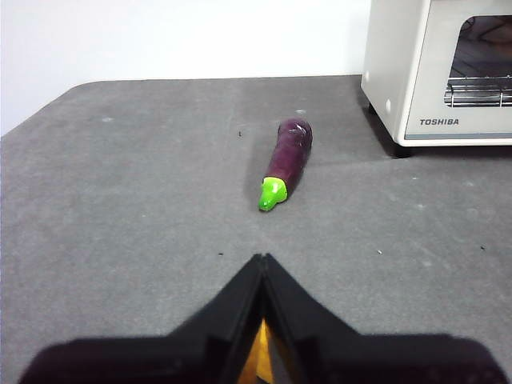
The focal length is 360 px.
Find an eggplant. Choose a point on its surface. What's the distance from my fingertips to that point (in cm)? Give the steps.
Where the fingertips would meet: pixel (264, 279), depth: about 12.3 cm
Eggplant: pixel (287, 159), depth: about 38.5 cm
Forward = object depth - fingertip depth = 38.5 - 12.3 = 26.2 cm
Right of the fingertips: about 2.6 cm
Down from the fingertips: about -6.5 cm
Distance = sqrt(forward^2 + right^2 + down^2) = sqrt(26.2^2 + 2.6^2 + (-6.5)^2) = 27.1 cm
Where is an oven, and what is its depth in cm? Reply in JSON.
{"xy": [439, 72], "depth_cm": 36.4}
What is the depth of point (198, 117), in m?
0.578
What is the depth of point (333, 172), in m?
0.417
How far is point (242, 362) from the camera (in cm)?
8.5
